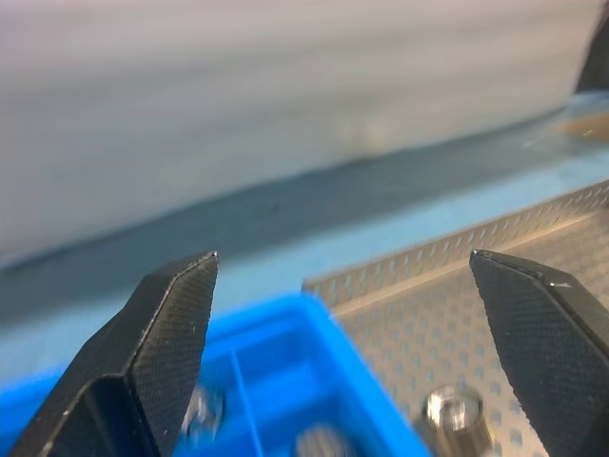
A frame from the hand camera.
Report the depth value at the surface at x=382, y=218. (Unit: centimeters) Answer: Approximately 49.1 centimeters.
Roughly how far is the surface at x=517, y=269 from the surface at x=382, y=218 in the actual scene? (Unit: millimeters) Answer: Approximately 410 millimeters.
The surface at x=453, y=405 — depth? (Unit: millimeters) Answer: Approximately 239 millimeters.
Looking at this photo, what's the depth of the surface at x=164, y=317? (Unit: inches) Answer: Approximately 2.8 inches.
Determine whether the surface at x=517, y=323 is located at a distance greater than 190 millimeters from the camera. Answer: Nope.
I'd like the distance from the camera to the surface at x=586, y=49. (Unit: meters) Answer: Approximately 0.782 meters.
